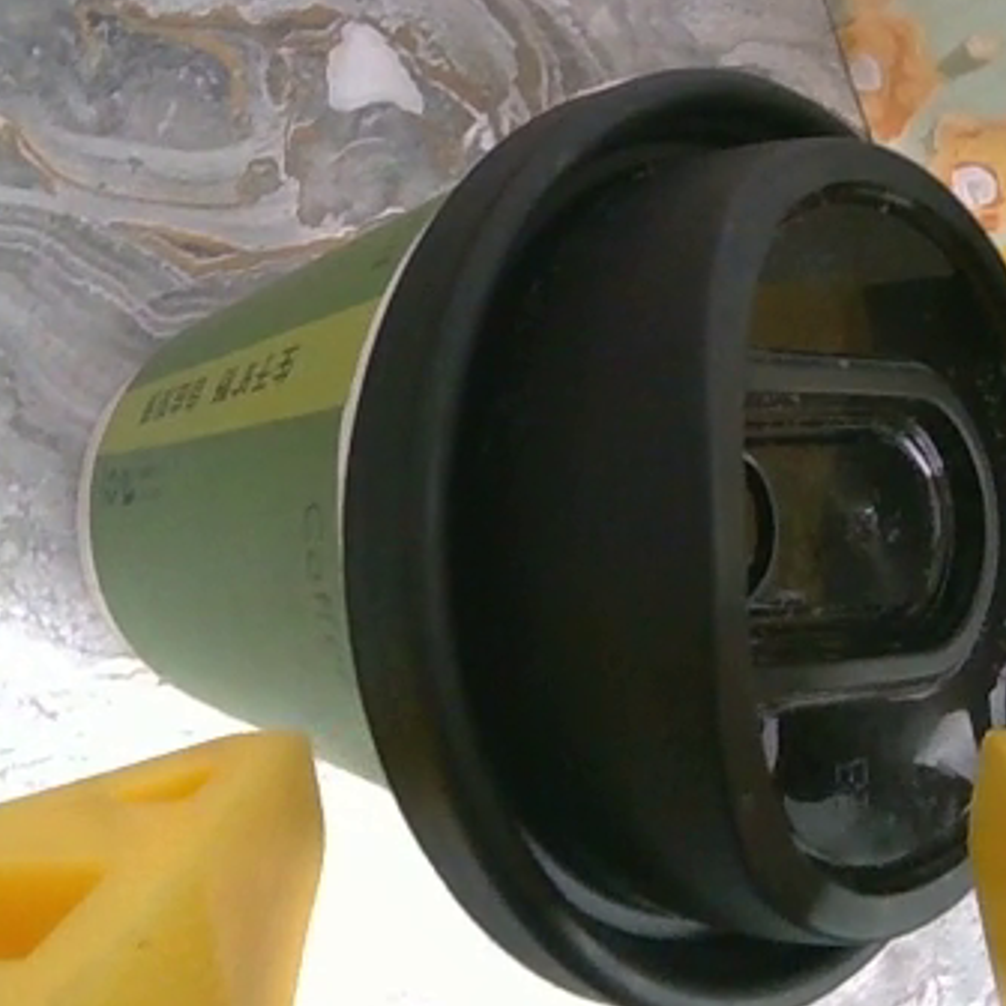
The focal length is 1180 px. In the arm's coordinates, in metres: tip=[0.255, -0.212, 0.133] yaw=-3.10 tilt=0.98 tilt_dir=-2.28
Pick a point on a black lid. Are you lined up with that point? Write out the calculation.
Black lid: pixel (857, 537)
Going straight down, the gripper lands at: (644, 797)
Gap right in the image ≈ 0.031 m
Gap up in the image ≈ 0.022 m
Image right, in the arm's axes = (cos(yaw), sin(yaw)) = (cos(-3.10), sin(-3.10)) = (-0.999, -0.042)
Image up, in the arm's axes = (-sin(yaw), cos(yaw)) = (0.042, -0.999)
Move = gap right * image right + gap up * image up = 0.031 * (-0.999, -0.042) + 0.022 * (0.042, -0.999) = (-0.030, -0.023) m
Goal = tip + move = (0.255, -0.212) + (-0.030, -0.023) = (0.225, -0.235) m
Distance to move = sqrt((-0.030)^2 + (-0.023)^2) = 0.038 m
Lined up (within 0.02 m)? 0.038 >= 0.02, so no
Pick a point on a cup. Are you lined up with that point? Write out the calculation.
Cup: pixel (255, 504)
Going straight down, the gripper lands at: (644, 797)
Gap right in the image ≈ -0.012 m
Gap up in the image ≈ 0.025 m
Image right, in the arm's axes = (cos(yaw), sin(yaw)) = (cos(-3.10), sin(-3.10)) = (-0.999, -0.042)
Image up, in the arm's axes = (-sin(yaw), cos(yaw)) = (0.042, -0.999)
Move = gap right * image right + gap up * image up = -0.012 * (-0.999, -0.042) + 0.025 * (0.042, -0.999) = (0.013, -0.024) m
Goal = tip + move = (0.255, -0.212) + (0.013, -0.024) = (0.268, -0.236) m
Distance to move = sqrt(0.013^2 + (-0.024)^2) = 0.027 m
Lined up (within 0.02 m)? 0.027 >= 0.02, so no
